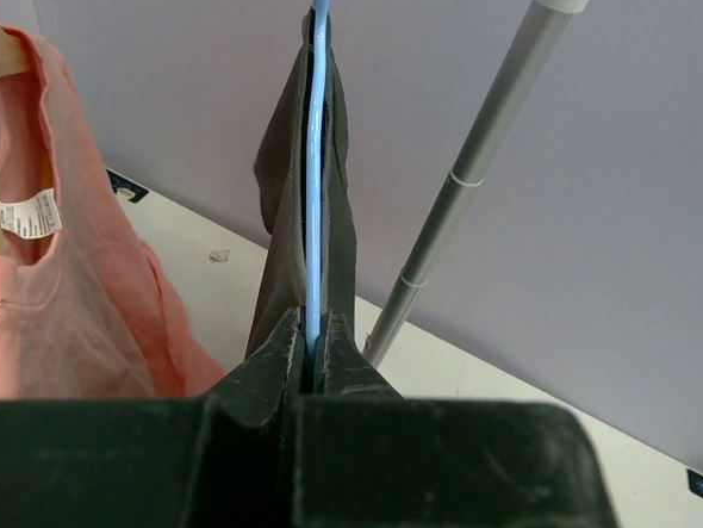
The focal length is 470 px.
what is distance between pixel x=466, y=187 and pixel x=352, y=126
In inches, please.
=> 10.3 in or so.
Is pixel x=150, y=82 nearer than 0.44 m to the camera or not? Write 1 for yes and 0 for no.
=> 0
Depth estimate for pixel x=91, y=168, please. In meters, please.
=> Its depth is about 0.330 m.
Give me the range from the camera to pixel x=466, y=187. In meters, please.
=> Close to 0.300 m.
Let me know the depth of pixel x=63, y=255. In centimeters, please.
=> Pixel x=63, y=255 sits about 25.2 cm away.
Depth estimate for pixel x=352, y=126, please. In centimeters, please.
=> The camera is 52.7 cm from pixel x=352, y=126.
